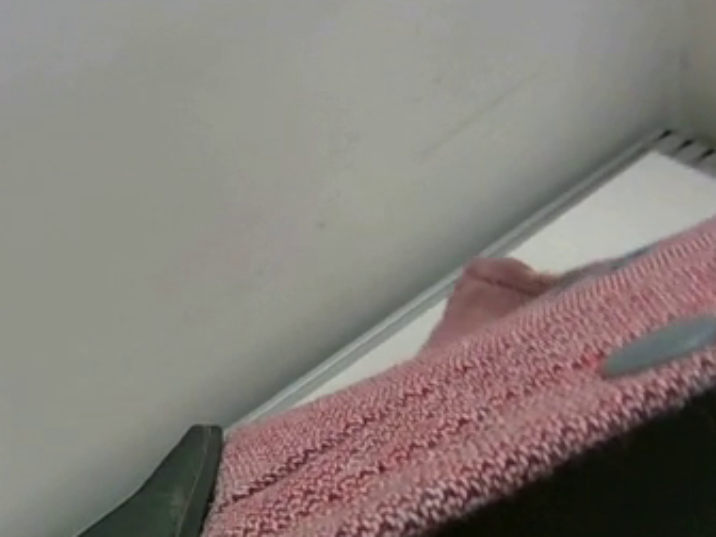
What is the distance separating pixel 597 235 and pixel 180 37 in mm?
508

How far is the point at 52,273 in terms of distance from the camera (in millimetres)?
651

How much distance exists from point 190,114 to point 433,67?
0.820ft

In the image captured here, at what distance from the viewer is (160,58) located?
24.38 inches

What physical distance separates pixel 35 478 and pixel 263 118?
393 mm

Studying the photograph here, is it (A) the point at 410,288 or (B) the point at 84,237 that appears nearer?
(B) the point at 84,237

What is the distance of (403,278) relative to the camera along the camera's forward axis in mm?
920

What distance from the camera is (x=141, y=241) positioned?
2.261 feet

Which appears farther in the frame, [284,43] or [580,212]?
[580,212]

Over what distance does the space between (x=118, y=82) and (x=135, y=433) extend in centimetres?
35.2

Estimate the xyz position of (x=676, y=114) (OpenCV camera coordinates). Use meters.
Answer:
(0.371, -0.178, 1.052)

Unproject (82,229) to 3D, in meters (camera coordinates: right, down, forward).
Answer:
(-0.220, -0.032, 0.648)

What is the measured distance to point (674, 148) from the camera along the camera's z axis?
3.351 ft

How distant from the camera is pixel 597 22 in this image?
90.5 cm

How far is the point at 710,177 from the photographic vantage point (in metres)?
0.955

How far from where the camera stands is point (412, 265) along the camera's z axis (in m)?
0.919

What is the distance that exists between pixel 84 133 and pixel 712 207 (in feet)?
2.128

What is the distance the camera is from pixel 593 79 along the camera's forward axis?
0.947 meters

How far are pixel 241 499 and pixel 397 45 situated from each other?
0.692 meters

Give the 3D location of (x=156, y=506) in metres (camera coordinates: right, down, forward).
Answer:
(-0.025, 0.030, 0.101)
